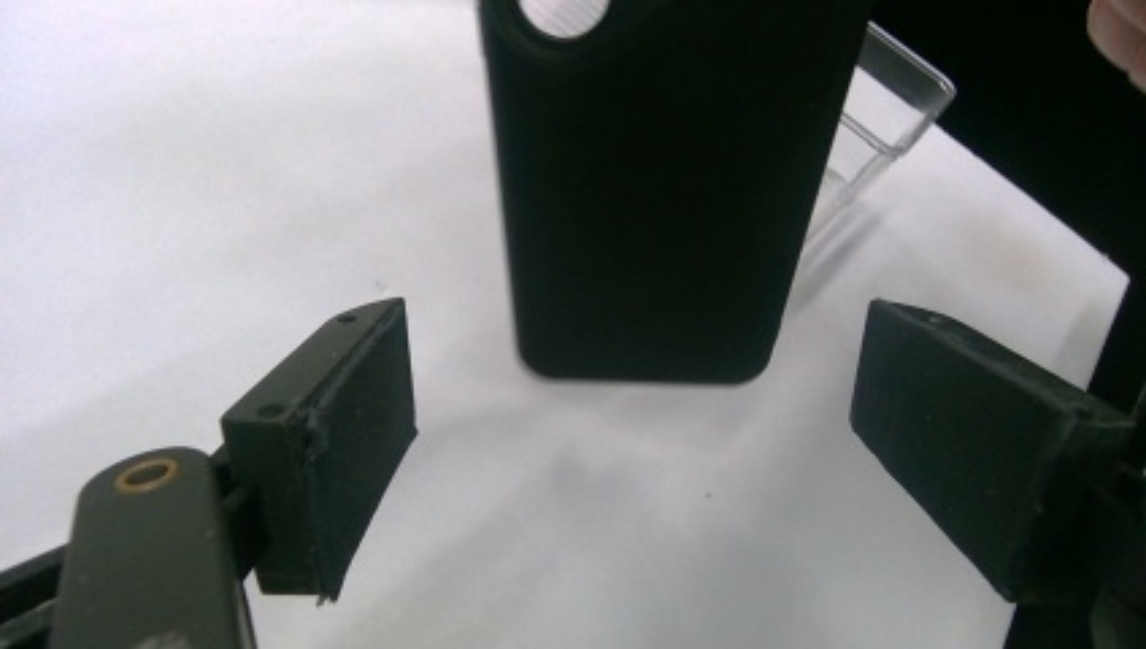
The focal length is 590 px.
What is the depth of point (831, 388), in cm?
25.5
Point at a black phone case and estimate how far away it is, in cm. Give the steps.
Location: (666, 114)
Edge pixels: (504, 191), (817, 191)
Size in pixels = 817 - 504 = 313 px
Physical size: about 7.0 cm
Depth = focal length * physical size / size in pixels = 590 * 7.0 / 313 = 13.2 cm
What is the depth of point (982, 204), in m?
0.380
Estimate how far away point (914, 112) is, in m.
0.292
